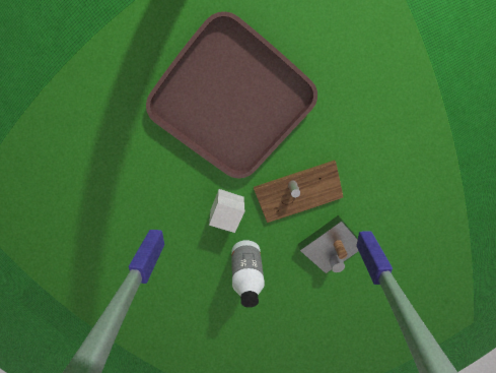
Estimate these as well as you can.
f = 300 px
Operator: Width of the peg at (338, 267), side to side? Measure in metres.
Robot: 0.027 m.
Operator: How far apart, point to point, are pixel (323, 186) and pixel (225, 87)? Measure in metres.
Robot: 0.239 m.
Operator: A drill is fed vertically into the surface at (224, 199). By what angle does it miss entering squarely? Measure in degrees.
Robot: 89°.
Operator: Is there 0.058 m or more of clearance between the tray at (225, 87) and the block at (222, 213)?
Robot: No.
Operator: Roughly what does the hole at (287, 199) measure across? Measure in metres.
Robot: 0.025 m.
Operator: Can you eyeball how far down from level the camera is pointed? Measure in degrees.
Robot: 61°.
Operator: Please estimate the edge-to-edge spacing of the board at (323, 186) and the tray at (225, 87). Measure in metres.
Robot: 0.032 m.
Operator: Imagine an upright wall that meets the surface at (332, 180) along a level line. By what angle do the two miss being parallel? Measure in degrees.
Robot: 90°.
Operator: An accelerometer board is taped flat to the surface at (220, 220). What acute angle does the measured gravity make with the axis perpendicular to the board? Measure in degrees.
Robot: 0°.
